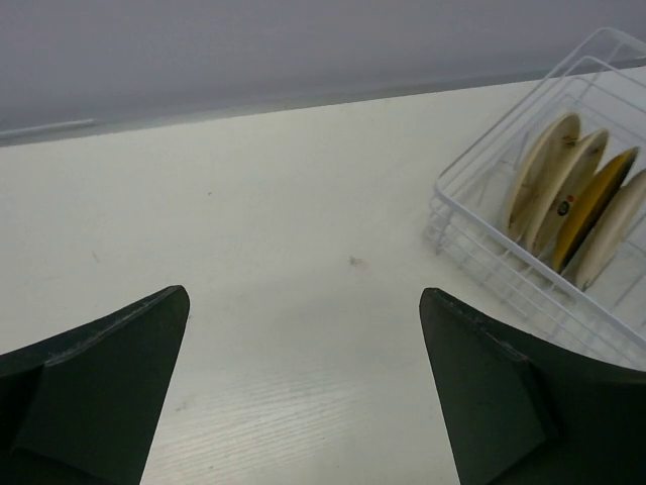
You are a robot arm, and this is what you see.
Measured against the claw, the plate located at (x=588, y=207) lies right.
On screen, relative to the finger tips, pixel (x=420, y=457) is lower.
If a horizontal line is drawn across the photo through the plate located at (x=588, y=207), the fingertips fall below it.
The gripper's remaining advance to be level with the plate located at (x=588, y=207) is 18 centimetres.
